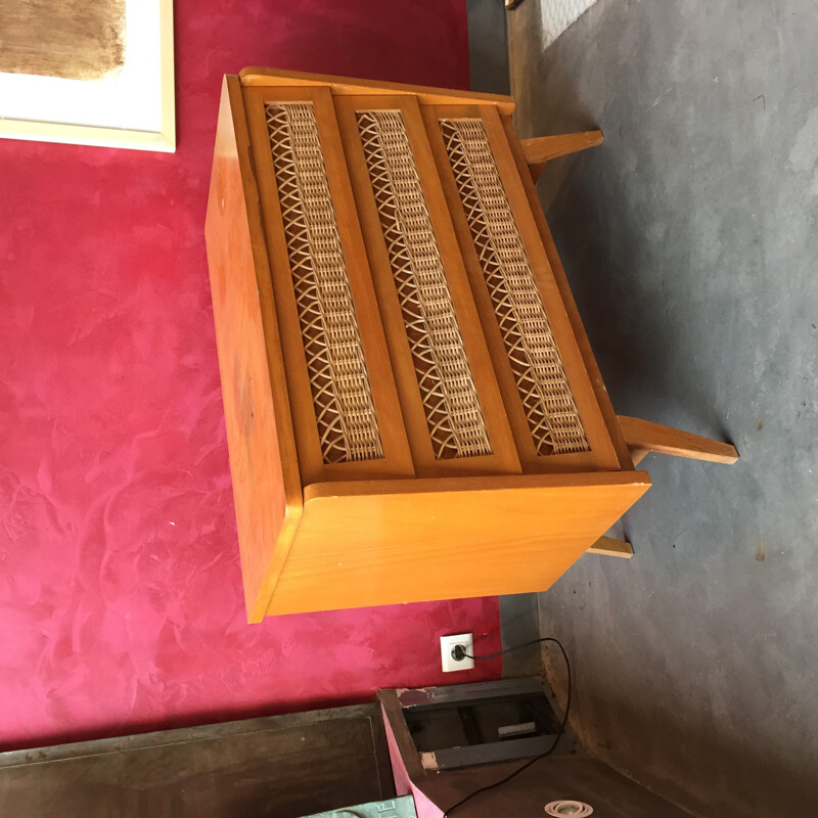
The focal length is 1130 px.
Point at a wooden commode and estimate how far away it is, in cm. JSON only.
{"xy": [403, 351], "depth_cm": 190.8}
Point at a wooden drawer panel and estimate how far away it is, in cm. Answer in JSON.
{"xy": [324, 293], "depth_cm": 191.6}
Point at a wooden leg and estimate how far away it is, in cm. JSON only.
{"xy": [673, 442], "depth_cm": 200.5}
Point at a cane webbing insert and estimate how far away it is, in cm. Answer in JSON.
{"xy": [323, 289], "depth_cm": 192.0}
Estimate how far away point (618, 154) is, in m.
2.388
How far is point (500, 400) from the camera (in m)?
1.894
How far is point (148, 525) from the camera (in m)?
2.373
